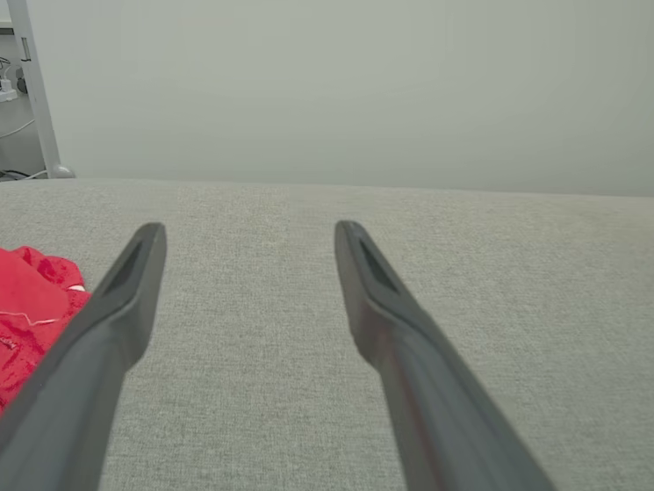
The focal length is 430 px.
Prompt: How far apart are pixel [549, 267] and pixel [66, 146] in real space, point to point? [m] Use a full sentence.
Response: The 3D distance between pixel [549, 267] and pixel [66, 146] comes to 0.679 meters.

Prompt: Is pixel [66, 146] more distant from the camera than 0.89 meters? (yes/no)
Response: no

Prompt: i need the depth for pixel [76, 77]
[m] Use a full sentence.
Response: The range from the camera to pixel [76, 77] is 0.566 meters.

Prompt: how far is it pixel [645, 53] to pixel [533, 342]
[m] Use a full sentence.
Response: Taking depth into account, pixel [645, 53] and pixel [533, 342] are 0.553 meters apart.

